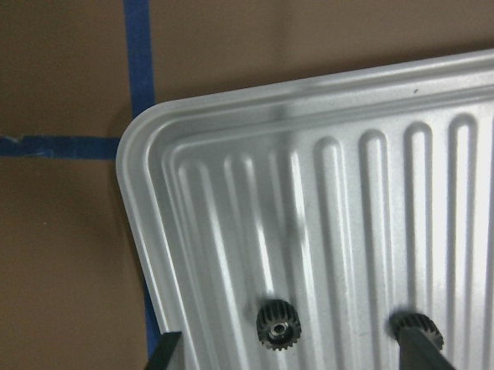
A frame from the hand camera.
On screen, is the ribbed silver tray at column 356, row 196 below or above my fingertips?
Above.

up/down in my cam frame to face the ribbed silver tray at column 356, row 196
Up.

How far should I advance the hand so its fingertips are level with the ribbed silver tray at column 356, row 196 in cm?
2.6 cm.

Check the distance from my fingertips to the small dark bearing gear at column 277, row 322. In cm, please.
2.7 cm.

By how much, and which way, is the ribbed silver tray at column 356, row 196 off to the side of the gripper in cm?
3.2 cm right.

